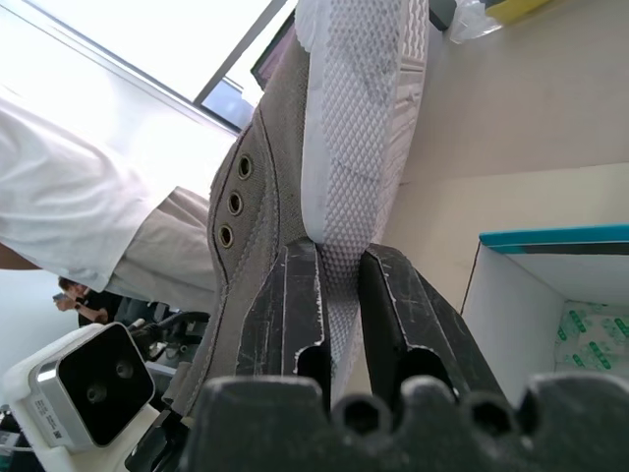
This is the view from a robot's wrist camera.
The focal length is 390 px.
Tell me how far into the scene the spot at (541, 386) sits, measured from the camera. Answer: 6.1 cm.
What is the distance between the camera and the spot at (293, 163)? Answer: 11.1 cm.
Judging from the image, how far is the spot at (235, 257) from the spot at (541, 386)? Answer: 10.2 cm.
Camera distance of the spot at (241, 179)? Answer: 13.1 cm.
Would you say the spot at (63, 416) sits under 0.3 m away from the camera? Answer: Yes.
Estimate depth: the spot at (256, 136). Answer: 12.5 cm.
